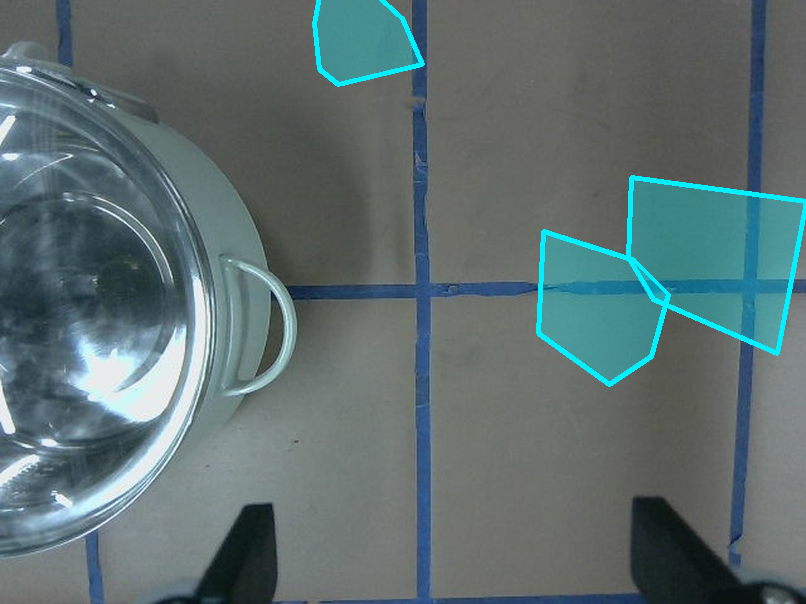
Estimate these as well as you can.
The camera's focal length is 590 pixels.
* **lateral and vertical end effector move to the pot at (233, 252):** left by 105 mm, up by 67 mm
